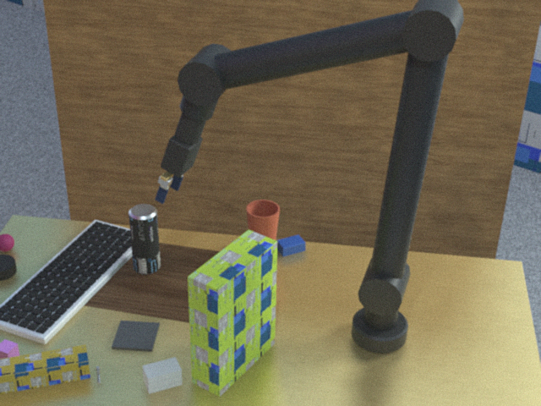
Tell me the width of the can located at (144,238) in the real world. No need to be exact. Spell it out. five centimetres
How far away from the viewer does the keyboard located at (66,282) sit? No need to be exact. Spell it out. one hundred sixty-four centimetres
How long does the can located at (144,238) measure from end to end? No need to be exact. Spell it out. fourteen centimetres
